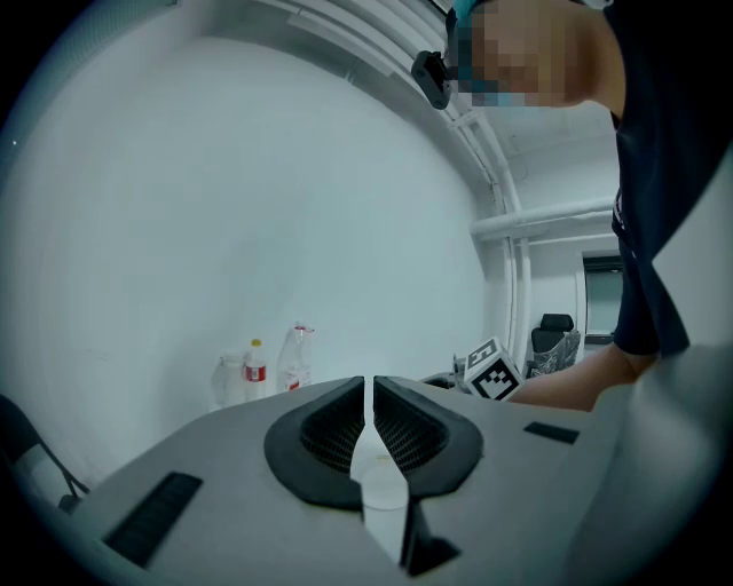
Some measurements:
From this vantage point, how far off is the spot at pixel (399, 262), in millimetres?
The depth is 986 mm.
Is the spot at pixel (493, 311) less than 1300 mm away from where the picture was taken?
no
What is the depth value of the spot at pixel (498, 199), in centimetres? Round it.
Its depth is about 170 cm.
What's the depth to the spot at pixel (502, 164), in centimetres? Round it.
That's 143 cm.
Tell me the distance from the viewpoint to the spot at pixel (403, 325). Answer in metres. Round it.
Its depth is about 1.00 m.
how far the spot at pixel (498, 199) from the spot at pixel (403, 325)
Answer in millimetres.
Looks like 2074 mm.
